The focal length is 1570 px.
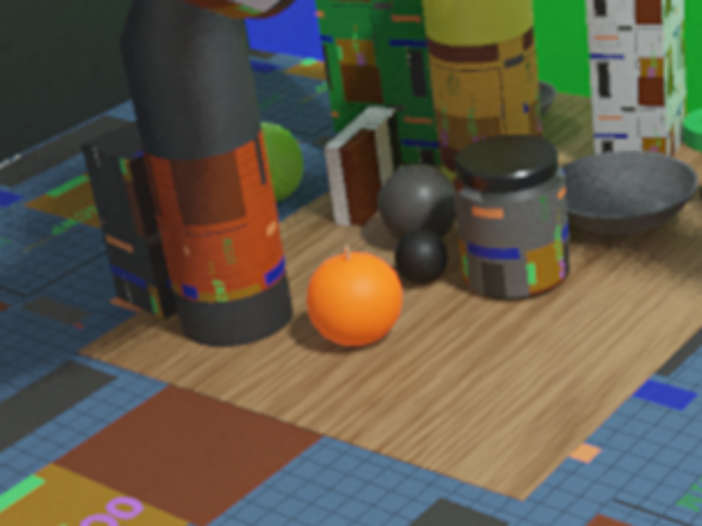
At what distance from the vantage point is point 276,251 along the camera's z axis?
3.907ft

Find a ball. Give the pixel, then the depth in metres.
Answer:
(418, 202), 1.264 metres

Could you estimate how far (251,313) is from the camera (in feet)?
3.90

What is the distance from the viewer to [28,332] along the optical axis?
4.142 feet

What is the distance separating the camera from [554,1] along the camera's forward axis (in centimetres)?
177.6

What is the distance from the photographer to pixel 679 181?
1.30 meters

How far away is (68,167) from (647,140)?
0.56m

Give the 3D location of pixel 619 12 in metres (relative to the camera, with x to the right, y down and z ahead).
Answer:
(0.225, -0.209, 1.315)

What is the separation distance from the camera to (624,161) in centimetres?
133.8

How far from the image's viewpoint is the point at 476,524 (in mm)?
962

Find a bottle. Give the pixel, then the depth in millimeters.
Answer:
(476,5), 1245 millimeters

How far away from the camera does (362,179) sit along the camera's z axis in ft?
4.40

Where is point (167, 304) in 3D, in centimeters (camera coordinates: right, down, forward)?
(-14.3, 3.3, 124.6)
